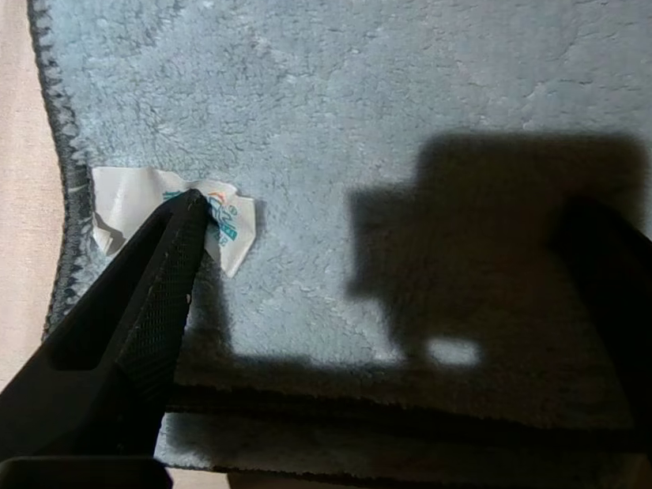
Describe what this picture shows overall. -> A black gripper is positioned over a soft, fuzzy blue-grey cloth with a dark stitched edge, and a crumpled white piece of wrapper or paper is at its left finger. The gripper casts a large dark shadow over the right and lower parts of the cloth. A pale pinkish-beige surface shows along the left side.
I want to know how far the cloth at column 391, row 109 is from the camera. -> 11.3 centimetres
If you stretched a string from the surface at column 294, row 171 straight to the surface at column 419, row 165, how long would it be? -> 2.8 centimetres
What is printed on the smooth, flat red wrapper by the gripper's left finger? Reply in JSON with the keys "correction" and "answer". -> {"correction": "The wrapper is white and crumpled, not smooth, flat and red.", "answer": "It has small blue-green and orange printing, but the words can't be read clearly."}
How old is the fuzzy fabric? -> Can't tell from the photo.
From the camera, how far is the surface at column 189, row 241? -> 10.6 centimetres
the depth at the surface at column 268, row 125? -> 11.4 centimetres
